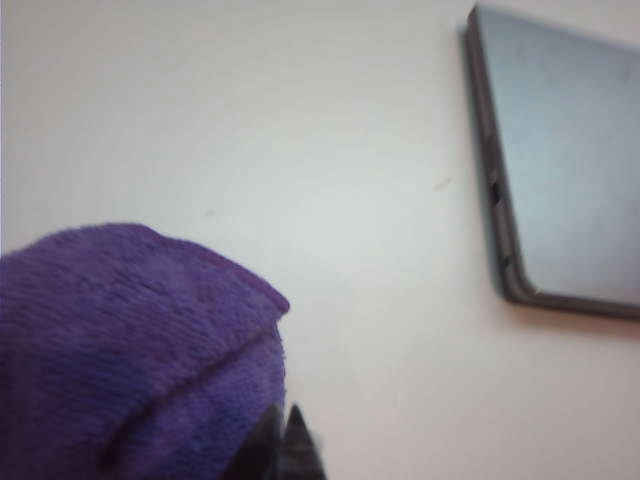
my fingertips and the purple terry near (120, 350): how far apart in centimetres? Answer in a sentence.
Answer: The distance separating the purple terry near (120, 350) from the fingertips is 5.6 cm.
